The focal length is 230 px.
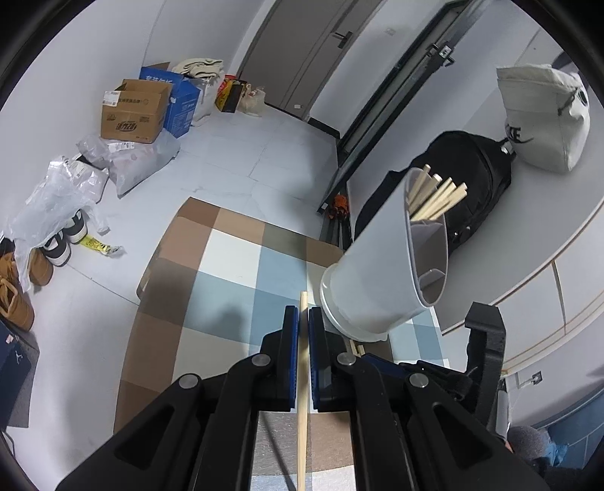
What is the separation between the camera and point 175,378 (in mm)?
150

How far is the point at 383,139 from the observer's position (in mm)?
1123

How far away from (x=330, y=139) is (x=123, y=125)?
193.9 cm

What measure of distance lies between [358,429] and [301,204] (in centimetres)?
115.2

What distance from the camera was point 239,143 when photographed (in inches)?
49.61

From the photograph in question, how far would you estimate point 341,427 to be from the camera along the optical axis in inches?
7.32

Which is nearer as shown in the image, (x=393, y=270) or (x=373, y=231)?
(x=393, y=270)

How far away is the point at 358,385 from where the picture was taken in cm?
6.1

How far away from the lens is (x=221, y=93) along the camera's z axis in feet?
4.411

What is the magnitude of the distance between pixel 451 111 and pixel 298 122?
5.610 feet

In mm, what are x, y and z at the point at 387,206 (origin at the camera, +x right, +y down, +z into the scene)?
(77, -46, 196)

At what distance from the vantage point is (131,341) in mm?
147

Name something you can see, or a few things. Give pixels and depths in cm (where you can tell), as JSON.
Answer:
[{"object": "pale canvas bag", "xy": [540, 117]}, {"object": "blue box", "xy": [177, 101], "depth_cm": 78.4}, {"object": "cardboard box", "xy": [132, 113], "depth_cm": 57.1}, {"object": "black backpack", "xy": [466, 178], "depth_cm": 35.6}, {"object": "single chopstick", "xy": [302, 396], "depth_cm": 10.7}, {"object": "grey utensil holder", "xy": [381, 272], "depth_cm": 19.5}]

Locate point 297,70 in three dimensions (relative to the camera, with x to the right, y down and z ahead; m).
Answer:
(-0.035, -1.828, 1.733)

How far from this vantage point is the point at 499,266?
35.2cm

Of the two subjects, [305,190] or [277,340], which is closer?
[277,340]

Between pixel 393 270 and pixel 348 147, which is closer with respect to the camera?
pixel 393 270

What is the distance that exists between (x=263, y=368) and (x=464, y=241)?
20.72 inches
